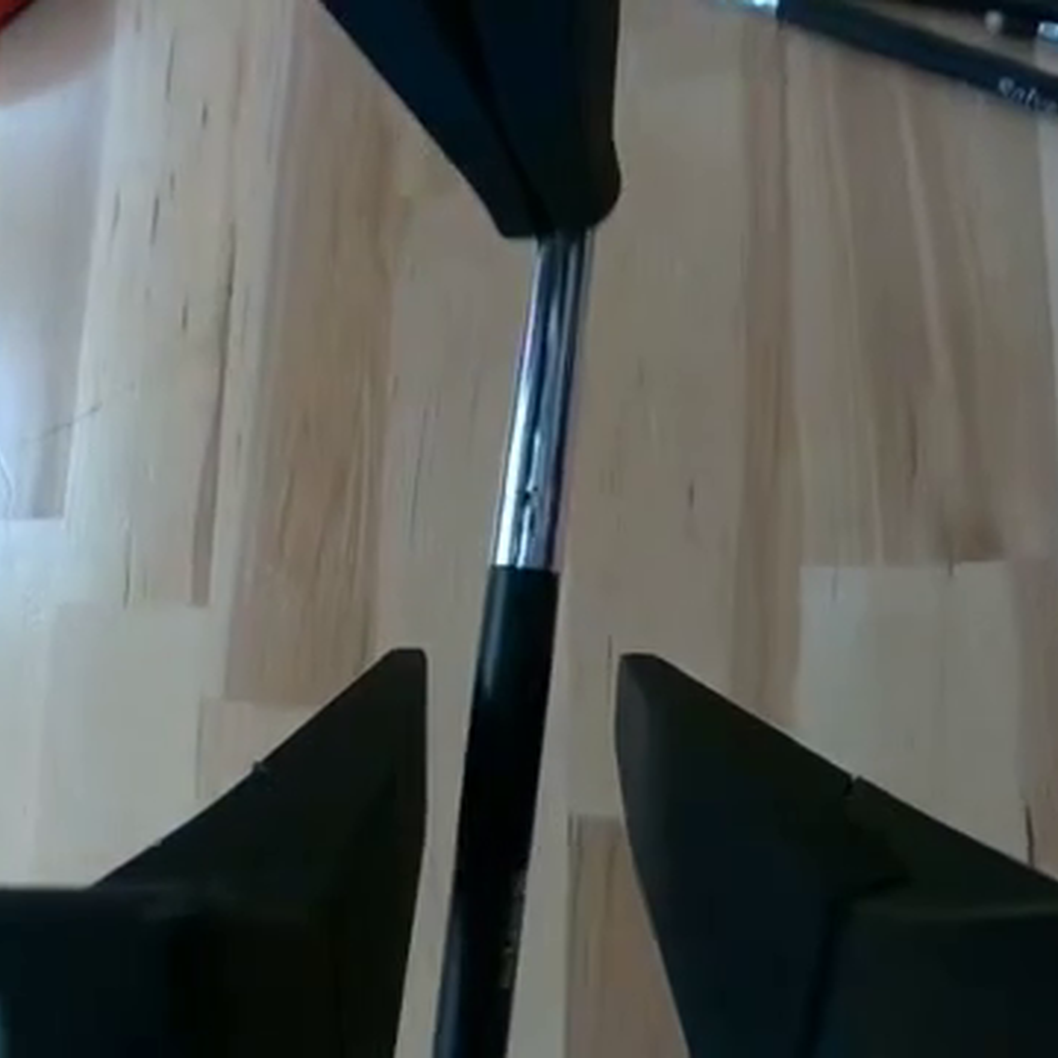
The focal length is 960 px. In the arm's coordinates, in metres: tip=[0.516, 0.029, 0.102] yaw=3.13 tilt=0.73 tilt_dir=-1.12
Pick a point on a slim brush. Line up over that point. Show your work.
Slim brush: pixel (515, 559)
Spot straight below the gripper: (538, 704)
Gap right in the image: about 0.003 m
Gap up in the image: about 0.013 m
Image right, in the arm's axes = (cos(yaw), sin(yaw)) = (cos(3.13), sin(3.13)) = (-1.000, 0.012)
Image up, in the arm's axes = (-sin(yaw), cos(yaw)) = (-0.012, -1.000)
Move = gap right * image right + gap up * image up = 0.003 * (-1.000, 0.012) + 0.013 * (-0.012, -1.000) = (-0.003, -0.013) m
Target = tip + move = (0.516, 0.029) + (-0.003, -0.013) = (0.513, 0.016) m
Length of the move = sqrt((-0.003)^2 + (-0.013)^2) = 0.013 m
Lined up to begin with (within 0.02 m)? 0.013 < 0.02, so yes
